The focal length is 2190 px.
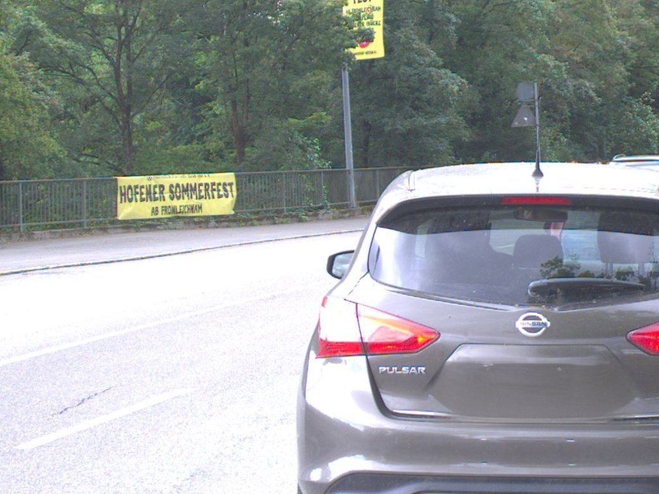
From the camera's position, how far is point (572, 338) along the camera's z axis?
7.59 meters

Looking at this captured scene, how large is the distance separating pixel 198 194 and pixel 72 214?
429cm

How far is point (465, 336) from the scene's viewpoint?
767 centimetres

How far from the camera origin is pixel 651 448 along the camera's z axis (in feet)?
24.4

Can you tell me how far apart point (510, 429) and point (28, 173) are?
43.3m

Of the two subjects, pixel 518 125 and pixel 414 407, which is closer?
pixel 414 407

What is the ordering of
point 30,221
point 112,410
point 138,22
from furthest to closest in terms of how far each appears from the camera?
point 138,22
point 30,221
point 112,410

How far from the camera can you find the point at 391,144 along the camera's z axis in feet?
203

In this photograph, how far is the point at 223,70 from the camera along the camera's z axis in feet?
190

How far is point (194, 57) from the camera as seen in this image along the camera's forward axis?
168 feet

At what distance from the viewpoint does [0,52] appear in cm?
4457

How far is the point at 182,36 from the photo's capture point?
59211mm

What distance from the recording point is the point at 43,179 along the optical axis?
43346 millimetres

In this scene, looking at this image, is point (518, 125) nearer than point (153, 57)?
No

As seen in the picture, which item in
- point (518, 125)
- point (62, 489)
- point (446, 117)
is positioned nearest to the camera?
point (62, 489)

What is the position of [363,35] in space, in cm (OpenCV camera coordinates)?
(79, -495, 5155)

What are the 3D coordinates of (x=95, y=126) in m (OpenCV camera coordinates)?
(-5.60, -2.87, 52.69)

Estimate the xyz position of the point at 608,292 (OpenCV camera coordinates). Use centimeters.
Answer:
(98, 16, 769)

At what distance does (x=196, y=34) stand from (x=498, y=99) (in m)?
16.4

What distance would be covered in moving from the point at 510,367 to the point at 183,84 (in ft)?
173

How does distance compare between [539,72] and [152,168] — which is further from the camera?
[539,72]

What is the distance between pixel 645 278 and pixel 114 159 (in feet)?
149

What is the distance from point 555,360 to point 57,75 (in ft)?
128
